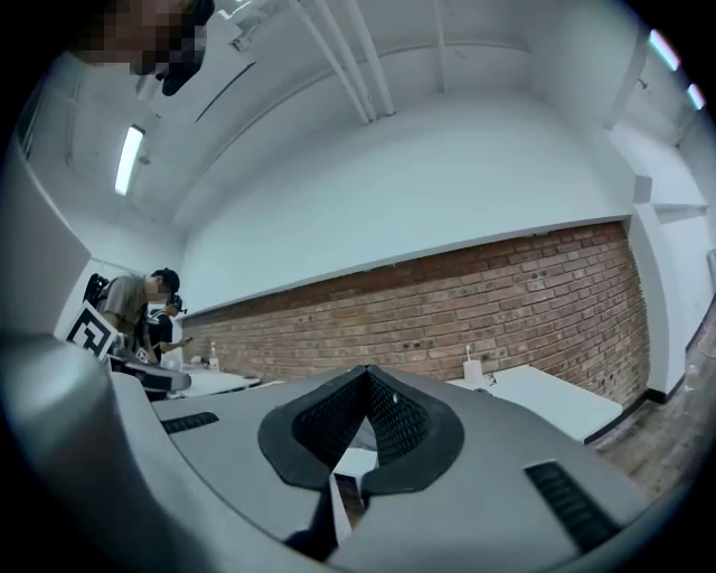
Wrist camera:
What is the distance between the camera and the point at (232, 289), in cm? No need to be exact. Around 130 centimetres
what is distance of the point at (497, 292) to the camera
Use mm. Around 756 millimetres
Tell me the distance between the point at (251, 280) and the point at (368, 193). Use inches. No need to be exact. Around 44 inches
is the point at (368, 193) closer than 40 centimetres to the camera No
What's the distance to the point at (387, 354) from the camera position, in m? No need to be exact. Around 0.89 metres
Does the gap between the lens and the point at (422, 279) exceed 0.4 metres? Yes
